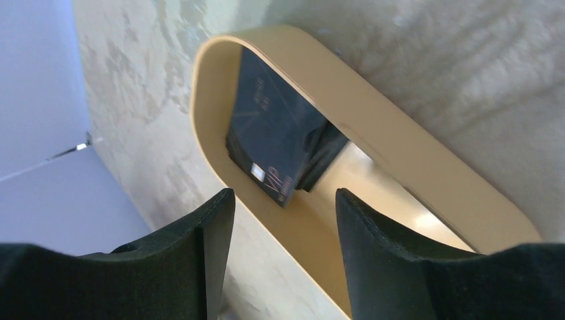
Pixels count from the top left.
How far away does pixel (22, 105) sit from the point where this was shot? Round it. Roughly 46 cm from the viewpoint.
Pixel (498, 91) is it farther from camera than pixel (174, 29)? No
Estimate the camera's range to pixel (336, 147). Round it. Its depth is about 14 cm.
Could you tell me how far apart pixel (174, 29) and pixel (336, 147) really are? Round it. It comes to 17 cm.
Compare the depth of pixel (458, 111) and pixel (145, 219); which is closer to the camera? Pixel (458, 111) is closest.
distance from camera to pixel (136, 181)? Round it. The depth is 53 cm.
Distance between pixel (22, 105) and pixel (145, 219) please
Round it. Somewhere around 30 cm.
